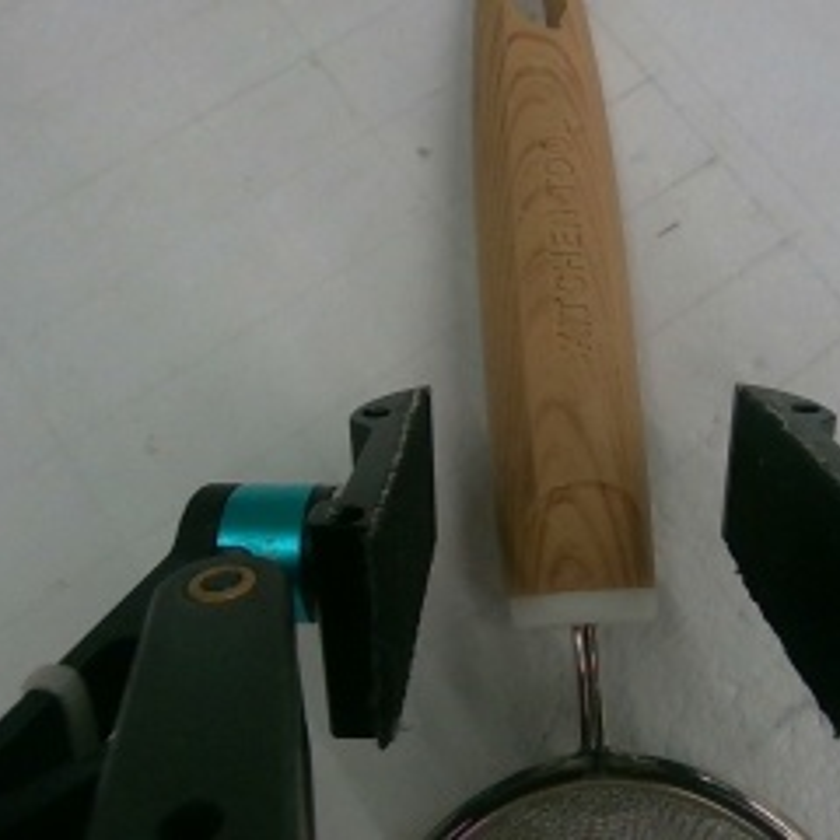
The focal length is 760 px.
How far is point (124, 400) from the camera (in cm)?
12.2
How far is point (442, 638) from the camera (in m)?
0.12
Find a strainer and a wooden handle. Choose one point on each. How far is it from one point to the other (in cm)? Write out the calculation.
Strainer: pixel (614, 796), depth ≈ 9.8 cm
Wooden handle: pixel (551, 260), depth ≈ 11.0 cm
Offset in the image plane ≈ 7.2 cm
Depth offset = 11.0 - 9.8 = 1.2 cm
Distance = √(offset in the image plane² + depth offset²) = √(7.2² + 1.2²) = 7.3 cm
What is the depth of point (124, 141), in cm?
13.3
